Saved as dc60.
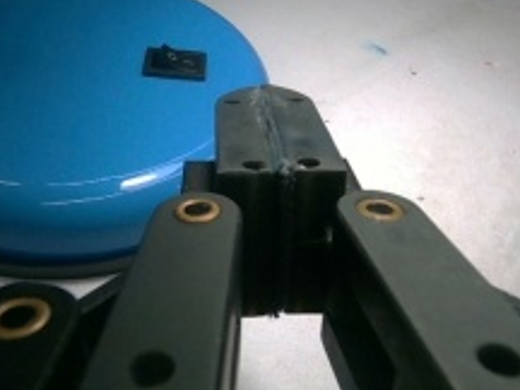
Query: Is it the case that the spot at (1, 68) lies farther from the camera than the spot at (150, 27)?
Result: No
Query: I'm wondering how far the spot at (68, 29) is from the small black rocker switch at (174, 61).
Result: 1.6 inches
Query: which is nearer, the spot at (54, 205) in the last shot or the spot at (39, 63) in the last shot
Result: The spot at (54, 205) in the last shot
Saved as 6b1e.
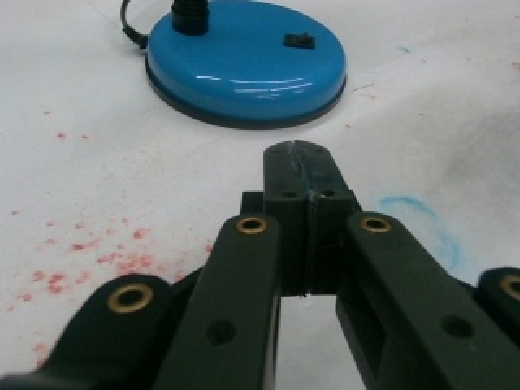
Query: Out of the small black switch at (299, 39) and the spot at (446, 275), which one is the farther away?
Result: The small black switch at (299, 39)
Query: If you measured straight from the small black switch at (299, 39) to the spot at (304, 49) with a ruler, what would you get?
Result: 0.3 inches
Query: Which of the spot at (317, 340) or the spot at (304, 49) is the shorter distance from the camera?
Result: The spot at (317, 340)
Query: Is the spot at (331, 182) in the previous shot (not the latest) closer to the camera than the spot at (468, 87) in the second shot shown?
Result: Yes
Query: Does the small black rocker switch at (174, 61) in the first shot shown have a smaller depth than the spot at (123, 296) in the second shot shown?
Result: No
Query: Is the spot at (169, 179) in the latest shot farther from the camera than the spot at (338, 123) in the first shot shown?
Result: No
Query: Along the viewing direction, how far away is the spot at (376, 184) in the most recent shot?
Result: 7.6 inches
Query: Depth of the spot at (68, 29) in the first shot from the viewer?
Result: 7.1 inches
